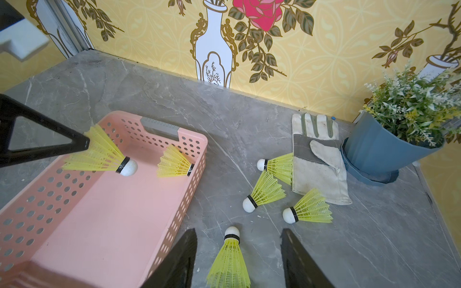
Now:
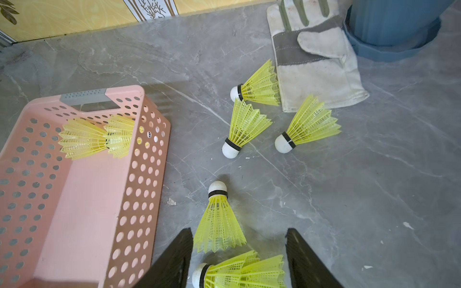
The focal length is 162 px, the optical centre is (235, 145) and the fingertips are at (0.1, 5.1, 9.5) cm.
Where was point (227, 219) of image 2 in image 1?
[237, 263]
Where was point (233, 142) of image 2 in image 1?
[254, 200]
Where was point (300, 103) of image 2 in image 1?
[307, 190]
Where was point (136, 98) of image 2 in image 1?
[197, 142]
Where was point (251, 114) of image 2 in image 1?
[275, 186]
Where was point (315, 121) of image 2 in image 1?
[317, 208]
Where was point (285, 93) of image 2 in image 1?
[296, 177]
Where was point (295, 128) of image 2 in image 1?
[301, 207]
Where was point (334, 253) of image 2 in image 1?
out of view
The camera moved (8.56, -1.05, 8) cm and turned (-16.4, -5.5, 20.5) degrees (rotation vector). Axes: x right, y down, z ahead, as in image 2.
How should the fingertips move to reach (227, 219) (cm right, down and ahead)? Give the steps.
Same point in image 1: (237, 263)
Lens distortion: small
With the camera's turn undone = (237, 263) rotated by (16.4, 5.5, -20.5) degrees = (280, 196)
Parallax in x = 280 - 227 = 53 px
Pixels from centre = 280 - 235 = 45 px
Depth = (focal length * move right - pixels from centre * move ahead) / parallax = (162 * 8.56 - 45 * 8) / 53 = (1386.72 - 360) / 53 = 1026.72 / 53 = 19.4 cm
Right of the camera ~ -1.0 cm
Down from the camera ~ 8.2 cm
Offset = (right, down, depth) - fingertips = (-1.0, 8.2, 19.4) - (0.1, 5.1, 9.5) = (-1.1, 3.1, 9.9) cm
Is that point where the fingertips would close? no
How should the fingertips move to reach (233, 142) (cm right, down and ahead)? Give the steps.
Same point in image 1: (254, 200)
Lens distortion: small
With the camera's turn undone = (254, 200) rotated by (16.4, 5.5, -20.5) degrees = (278, 141)
Parallax in x = 278 - 233 = 45 px
Pixels from centre = 278 - 235 = 43 px
Depth = (focal length * move right - pixels from centre * move ahead) / parallax = (162 * 8.56 - 43 * 8) / 45 = (1386.72 - 344) / 45 = 1042.72 / 45 = 23.2 cm
Right of the camera = (x - centre x) * depth / focal length = (233 - 235) * 23.2 / 162 = -0.3 cm
Down from the camera = (y - centre y) * depth / focal length = (142 - 145) * 23.2 / 162 = -0.4 cm
Offset = (right, down, depth) - fingertips = (-0.3, -0.4, 23.2) - (0.1, 5.1, 9.5) = (-0.4, -5.5, 13.7) cm
Is that point where the fingertips would close? no
